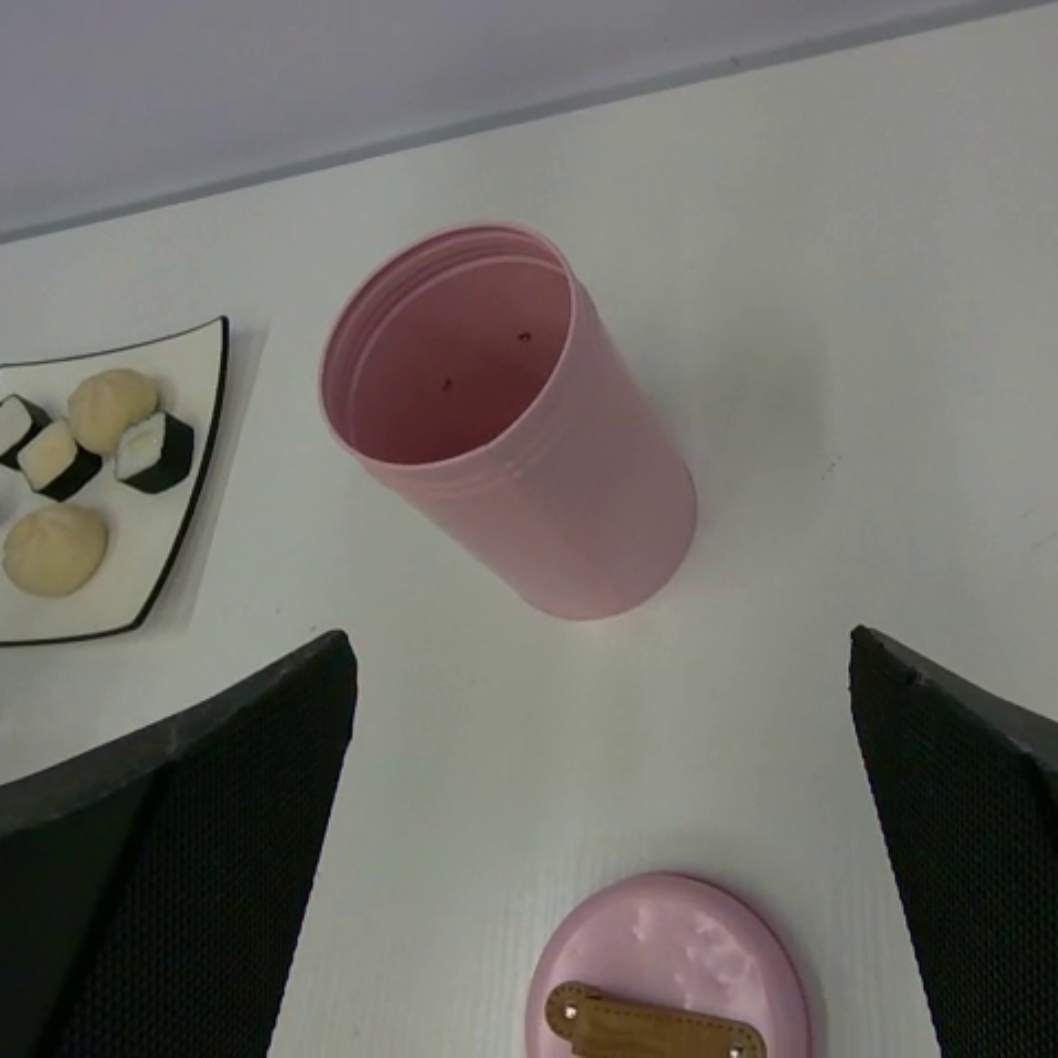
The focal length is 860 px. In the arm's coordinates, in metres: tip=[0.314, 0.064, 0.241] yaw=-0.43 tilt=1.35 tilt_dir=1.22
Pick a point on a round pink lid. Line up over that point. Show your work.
Round pink lid: at (673, 942)
Spot straight below the gripper: (793, 826)
Error right in the image: about -0.045 m
Error up in the image: about -0.041 m
Image right, in the arm's axes = (cos(yaw), sin(yaw)) = (cos(-0.43), sin(-0.43)) = (0.909, -0.417)
Image up, in the arm's axes = (-sin(yaw), cos(yaw)) = (0.417, 0.909)
Move = error right * image right + error up * image up = -0.045 * (0.909, -0.417) + (-0.041) * (0.417, 0.909) = (-0.058, -0.019) m
Target = tip + move = (0.314, 0.064) + (-0.058, -0.019) = (0.256, 0.045) m
Distance to move = sqrt((-0.058)^2 + (-0.019)^2) = 0.061 m
Lined up before moving (within 0.02 m)? 0.061 >= 0.02, so no
